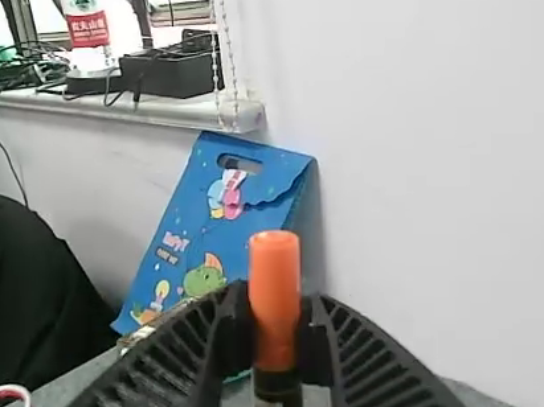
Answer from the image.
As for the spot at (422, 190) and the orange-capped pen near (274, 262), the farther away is the spot at (422, 190).
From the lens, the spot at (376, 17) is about 0.547 meters away.
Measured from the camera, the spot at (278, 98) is 0.670 meters away.
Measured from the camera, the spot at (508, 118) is 0.478 meters away.
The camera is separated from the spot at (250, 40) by 0.677 meters.
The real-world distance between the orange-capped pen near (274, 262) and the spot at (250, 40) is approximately 0.590 meters.
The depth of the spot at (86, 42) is 1.192 meters.
